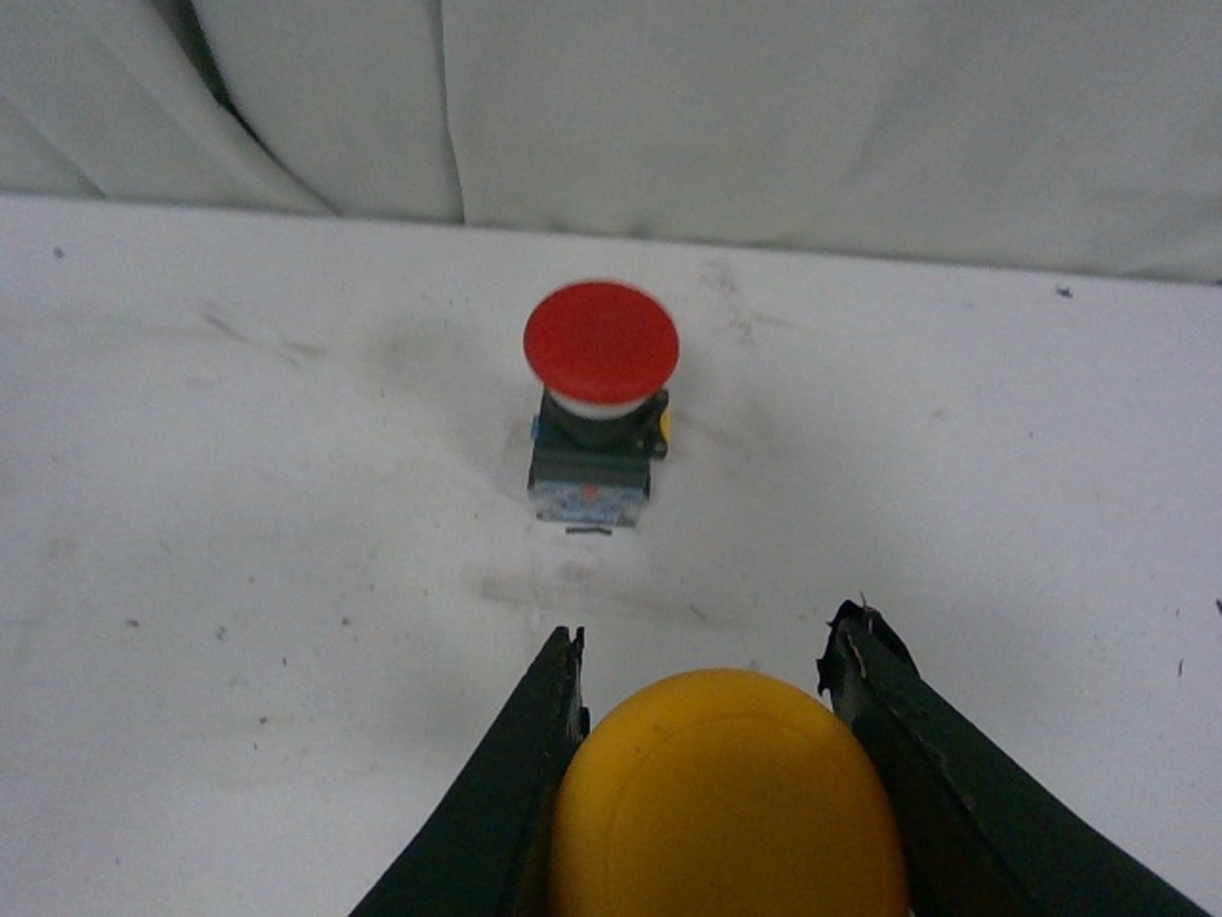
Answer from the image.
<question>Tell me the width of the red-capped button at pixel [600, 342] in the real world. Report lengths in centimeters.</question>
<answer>3.8</answer>
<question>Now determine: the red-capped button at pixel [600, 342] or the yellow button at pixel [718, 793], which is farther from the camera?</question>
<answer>red-capped button</answer>
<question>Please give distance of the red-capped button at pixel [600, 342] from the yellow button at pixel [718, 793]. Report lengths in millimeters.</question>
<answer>131</answer>
